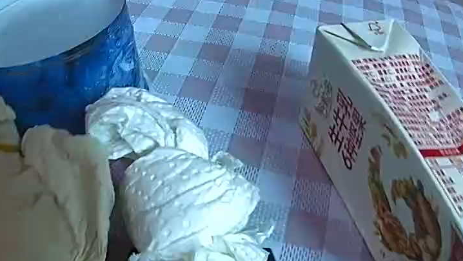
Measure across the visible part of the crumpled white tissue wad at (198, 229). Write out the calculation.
True span: about 3.1 cm
Opposite edges: (136, 248), (252, 213)
Span in the image = sqrt((252 - 136)^2 + (248 - 213)^2) = 121 px
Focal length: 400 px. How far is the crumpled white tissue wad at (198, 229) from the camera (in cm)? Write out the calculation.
Depth = focal length * true span / span in the image = 400 * 3.1 / 121 = 10.2 cm
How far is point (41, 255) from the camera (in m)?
0.092
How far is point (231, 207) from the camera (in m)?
0.099
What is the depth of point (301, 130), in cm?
16.4
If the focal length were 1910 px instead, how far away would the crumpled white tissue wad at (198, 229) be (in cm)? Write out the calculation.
Depth = focal length * true span / span in the image = 1910 * 3.1 / 121 = 48.9 cm
